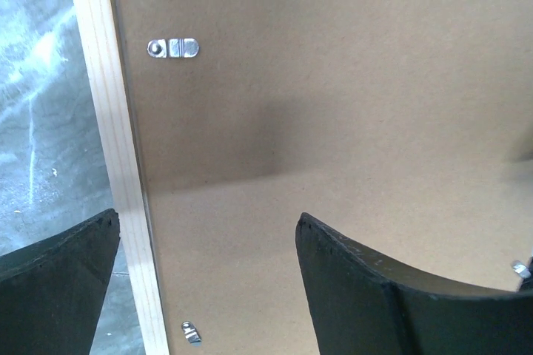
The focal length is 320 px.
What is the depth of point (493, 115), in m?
0.212
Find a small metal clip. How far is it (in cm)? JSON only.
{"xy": [183, 48], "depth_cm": 15.9}
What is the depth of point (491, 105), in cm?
20.9
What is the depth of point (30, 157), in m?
0.162
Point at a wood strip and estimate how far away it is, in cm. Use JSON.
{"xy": [95, 16], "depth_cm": 14.4}
